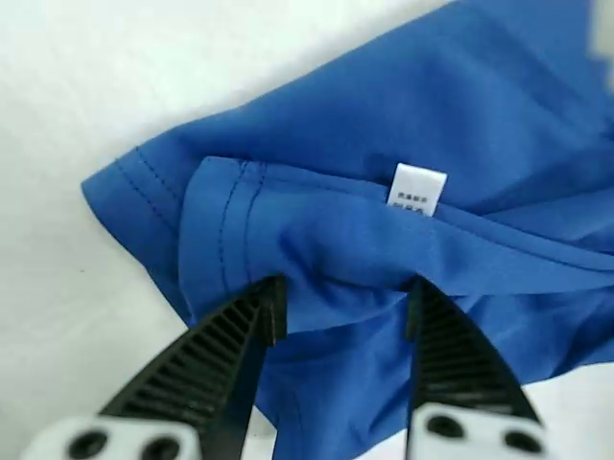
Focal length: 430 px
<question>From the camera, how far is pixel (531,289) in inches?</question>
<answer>5.6 in</answer>
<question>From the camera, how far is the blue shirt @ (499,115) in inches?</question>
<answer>5.0 in</answer>
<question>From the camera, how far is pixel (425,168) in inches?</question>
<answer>5.3 in</answer>
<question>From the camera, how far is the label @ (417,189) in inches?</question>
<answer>5.2 in</answer>
